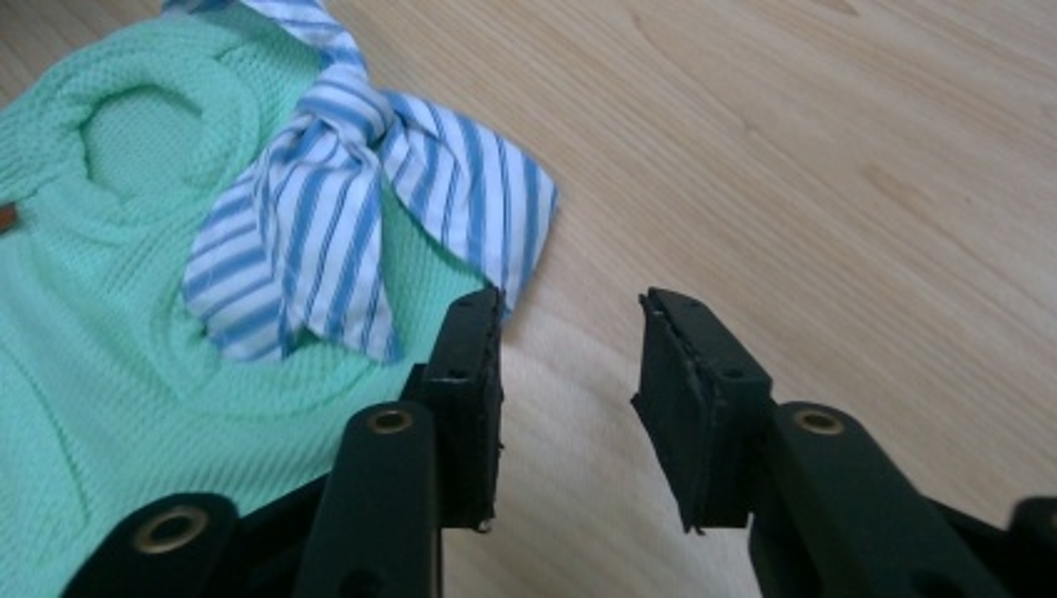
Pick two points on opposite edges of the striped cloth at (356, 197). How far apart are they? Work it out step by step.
True size ≈ 8.3 cm
Opposite edges: (245, 173), (545, 239)
Size in the image = sqrt((545 - 245)^2 + (239 - 173)^2) = 307 px
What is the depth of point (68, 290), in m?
0.155
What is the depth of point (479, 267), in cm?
14.0
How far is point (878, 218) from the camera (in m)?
0.155
